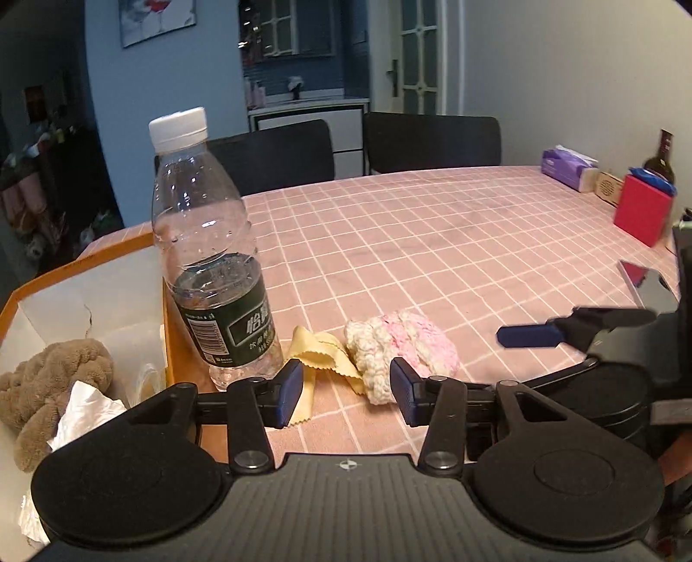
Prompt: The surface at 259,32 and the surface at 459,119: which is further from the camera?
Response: the surface at 259,32

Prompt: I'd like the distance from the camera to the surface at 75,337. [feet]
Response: 0.9ft

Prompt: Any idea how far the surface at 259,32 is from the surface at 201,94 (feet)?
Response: 2.8ft

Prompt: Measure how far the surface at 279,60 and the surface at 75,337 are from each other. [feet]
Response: 7.8ft

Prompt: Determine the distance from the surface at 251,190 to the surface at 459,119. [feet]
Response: 1.9ft

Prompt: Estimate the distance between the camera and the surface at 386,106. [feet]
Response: 5.9ft

